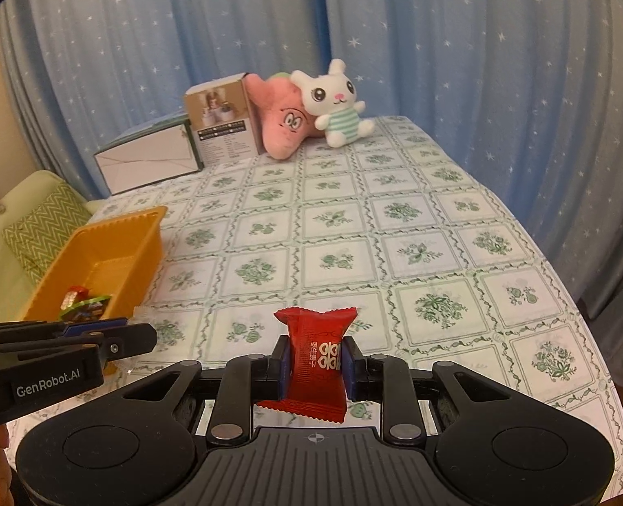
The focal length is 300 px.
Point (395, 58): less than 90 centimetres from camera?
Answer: Yes.
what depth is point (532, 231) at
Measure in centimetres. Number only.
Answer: 96
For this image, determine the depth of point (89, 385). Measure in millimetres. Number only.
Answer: 98
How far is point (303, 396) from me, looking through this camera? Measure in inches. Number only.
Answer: 5
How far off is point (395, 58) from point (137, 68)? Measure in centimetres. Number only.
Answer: 85
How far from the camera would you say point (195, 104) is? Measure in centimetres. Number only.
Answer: 57
